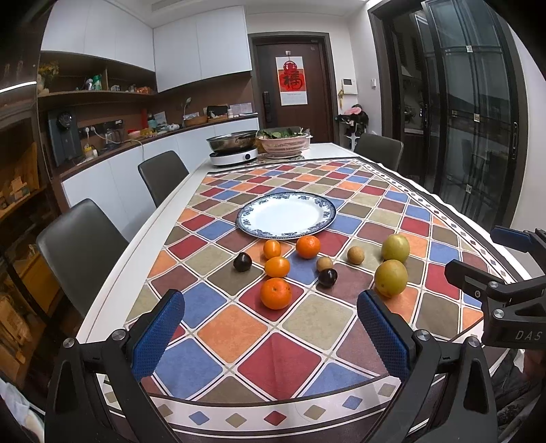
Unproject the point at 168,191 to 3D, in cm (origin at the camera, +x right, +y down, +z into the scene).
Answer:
(-51.1, -20.3, 94.7)

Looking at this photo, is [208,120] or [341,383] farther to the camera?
[208,120]

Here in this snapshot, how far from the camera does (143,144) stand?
126.1 centimetres

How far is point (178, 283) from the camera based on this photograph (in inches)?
12.42

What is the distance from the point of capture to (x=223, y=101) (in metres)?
1.96

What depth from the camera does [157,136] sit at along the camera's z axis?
1474 millimetres

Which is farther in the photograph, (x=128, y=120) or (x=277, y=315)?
(x=128, y=120)

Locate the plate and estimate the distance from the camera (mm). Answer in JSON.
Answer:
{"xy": [285, 215], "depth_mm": 466}

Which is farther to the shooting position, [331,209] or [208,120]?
[208,120]

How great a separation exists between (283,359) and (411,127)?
292.2 cm

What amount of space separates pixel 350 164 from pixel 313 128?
188.2 centimetres

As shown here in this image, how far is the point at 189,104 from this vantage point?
192.2cm

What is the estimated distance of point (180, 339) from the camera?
223 mm

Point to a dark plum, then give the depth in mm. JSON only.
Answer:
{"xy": [242, 262], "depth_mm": 319}

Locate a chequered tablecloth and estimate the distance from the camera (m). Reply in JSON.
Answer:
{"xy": [307, 323], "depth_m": 0.233}

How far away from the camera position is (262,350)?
20.8cm

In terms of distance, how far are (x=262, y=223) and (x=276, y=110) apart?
2.31 m

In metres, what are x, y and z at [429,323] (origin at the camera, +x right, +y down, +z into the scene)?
(0.201, 0.116, 0.189)

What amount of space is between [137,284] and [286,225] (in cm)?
31.6

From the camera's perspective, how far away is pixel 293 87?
6.858 feet
